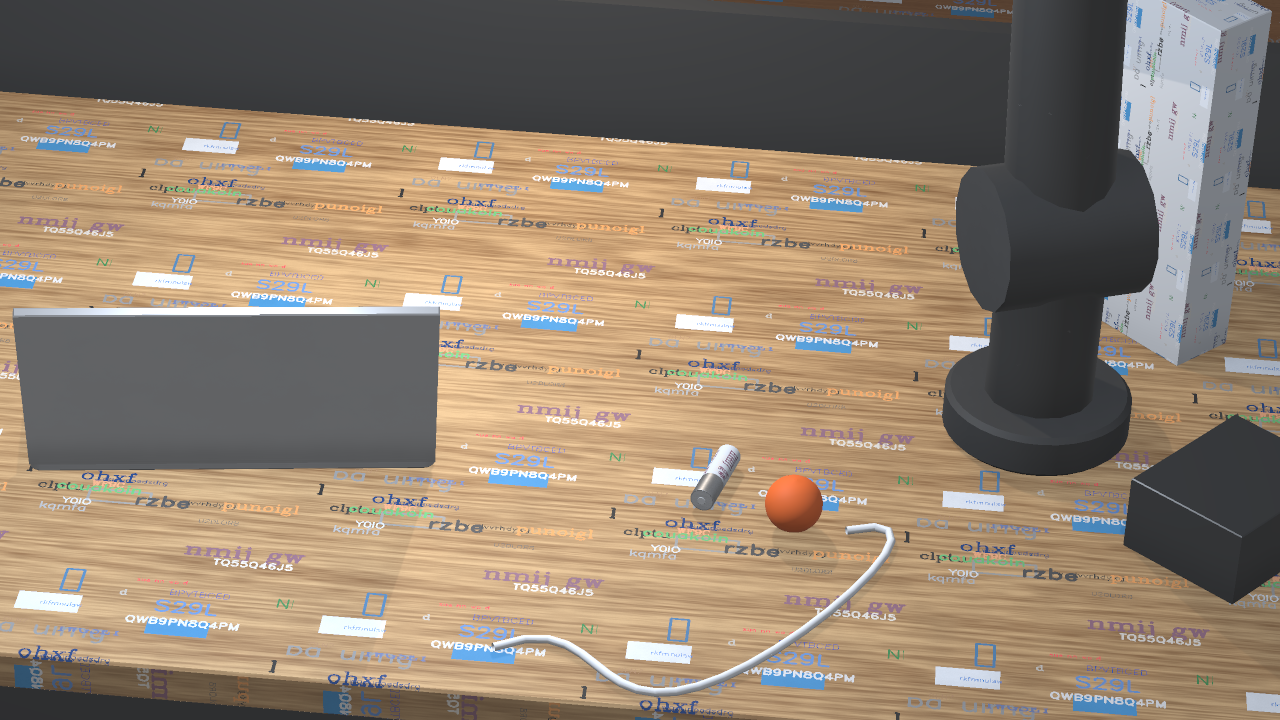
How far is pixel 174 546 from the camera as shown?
9.611ft

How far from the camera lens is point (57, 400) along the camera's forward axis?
293.2 centimetres

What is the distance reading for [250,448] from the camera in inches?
117.86

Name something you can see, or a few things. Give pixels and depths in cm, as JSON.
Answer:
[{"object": "ball", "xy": [793, 503], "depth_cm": 294.6}, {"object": "battery", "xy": [715, 477], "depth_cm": 299.9}]

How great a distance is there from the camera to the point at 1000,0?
18.684 feet

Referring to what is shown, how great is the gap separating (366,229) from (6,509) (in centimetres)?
47.8

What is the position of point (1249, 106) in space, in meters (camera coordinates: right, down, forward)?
(0.468, -0.194, 3.088)

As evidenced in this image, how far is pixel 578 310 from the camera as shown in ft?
10.562

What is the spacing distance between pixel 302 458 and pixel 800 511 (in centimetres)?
37.7

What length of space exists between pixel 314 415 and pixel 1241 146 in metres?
0.747

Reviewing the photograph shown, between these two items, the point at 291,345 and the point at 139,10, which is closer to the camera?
the point at 291,345

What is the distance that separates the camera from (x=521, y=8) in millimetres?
3421

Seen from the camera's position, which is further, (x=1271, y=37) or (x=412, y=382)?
(x=1271, y=37)

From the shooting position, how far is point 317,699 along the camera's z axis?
2.812 meters

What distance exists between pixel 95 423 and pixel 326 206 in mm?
443

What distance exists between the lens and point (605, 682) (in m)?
2.813

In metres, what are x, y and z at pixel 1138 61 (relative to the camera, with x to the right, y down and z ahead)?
(0.384, -0.230, 3.100)
